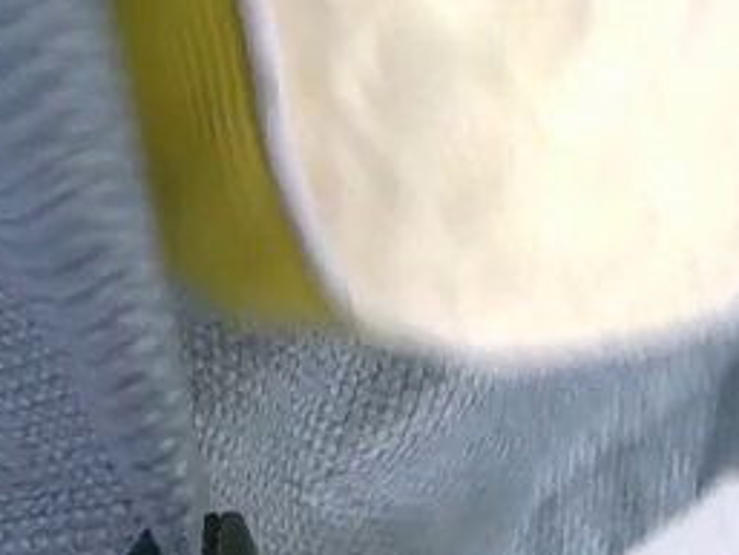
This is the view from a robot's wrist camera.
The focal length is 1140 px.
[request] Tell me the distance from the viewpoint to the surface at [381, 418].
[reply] 0.233 metres
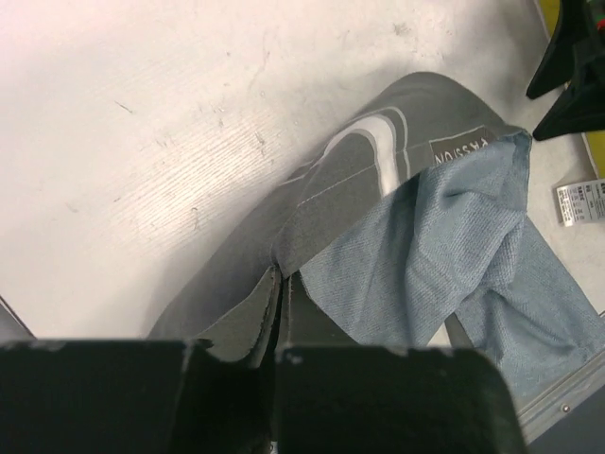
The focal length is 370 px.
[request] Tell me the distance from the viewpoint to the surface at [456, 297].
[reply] 0.354 metres
